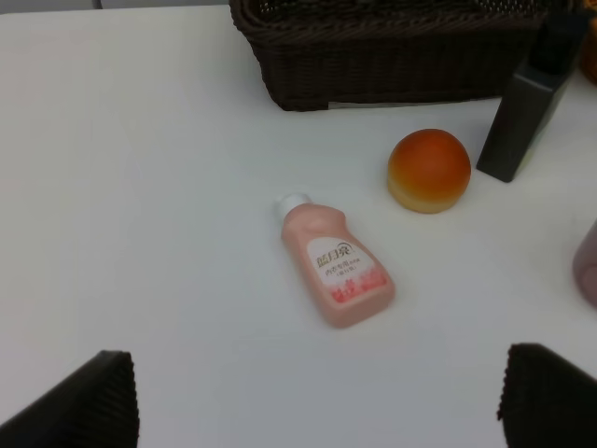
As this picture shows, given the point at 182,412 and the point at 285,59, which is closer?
the point at 182,412

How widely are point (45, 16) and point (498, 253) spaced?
1.745 feet

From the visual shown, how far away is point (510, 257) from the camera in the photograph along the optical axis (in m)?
0.453

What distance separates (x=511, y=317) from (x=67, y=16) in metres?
0.545

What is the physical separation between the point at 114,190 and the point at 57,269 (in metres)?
0.083

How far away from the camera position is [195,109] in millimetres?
546

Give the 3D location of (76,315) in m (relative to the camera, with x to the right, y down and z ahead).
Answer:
(-0.161, 0.068, 0.421)

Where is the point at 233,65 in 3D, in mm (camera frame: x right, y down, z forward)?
(-63, -161, 584)

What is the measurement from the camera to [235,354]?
15.92 inches

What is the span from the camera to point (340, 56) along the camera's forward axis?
494mm

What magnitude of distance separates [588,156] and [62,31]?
540mm

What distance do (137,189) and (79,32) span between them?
232mm

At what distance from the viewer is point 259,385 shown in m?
0.391

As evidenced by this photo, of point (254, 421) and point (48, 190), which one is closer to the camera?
point (254, 421)

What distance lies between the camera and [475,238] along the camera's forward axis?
0.463m

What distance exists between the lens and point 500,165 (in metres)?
0.487

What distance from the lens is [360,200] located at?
1.595 feet

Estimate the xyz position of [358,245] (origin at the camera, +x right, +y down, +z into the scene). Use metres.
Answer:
(0.048, 0.017, 0.429)

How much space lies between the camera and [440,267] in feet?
1.468

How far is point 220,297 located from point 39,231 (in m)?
0.162

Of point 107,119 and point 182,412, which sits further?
point 107,119
